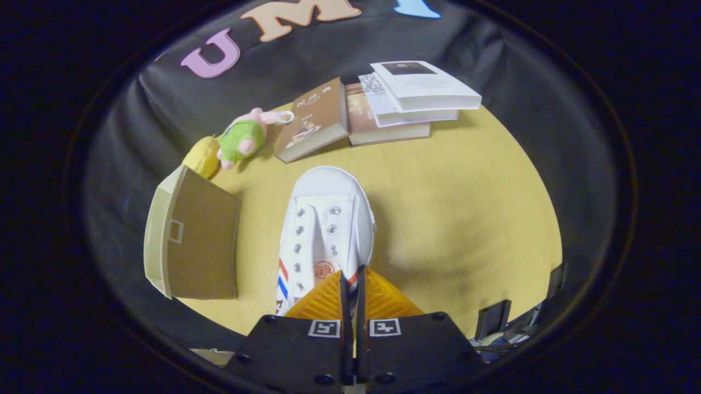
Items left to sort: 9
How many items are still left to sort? 9 items
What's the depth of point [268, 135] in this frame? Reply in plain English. Somewhere near 440 millimeters.
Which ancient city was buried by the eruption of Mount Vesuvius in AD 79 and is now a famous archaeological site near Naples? The city was Pompeii.
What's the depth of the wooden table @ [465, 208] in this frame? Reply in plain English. It's roughly 253 millimeters from the lens.
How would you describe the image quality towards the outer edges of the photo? The view is a wide fisheye circle that fades to black at the edges.
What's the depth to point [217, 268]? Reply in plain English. Roughly 250 millimeters.
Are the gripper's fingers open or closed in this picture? Closed or nearly closed
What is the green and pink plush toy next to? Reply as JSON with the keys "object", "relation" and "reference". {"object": "green and pink plush toy", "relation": "next to", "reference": "yellow object"}
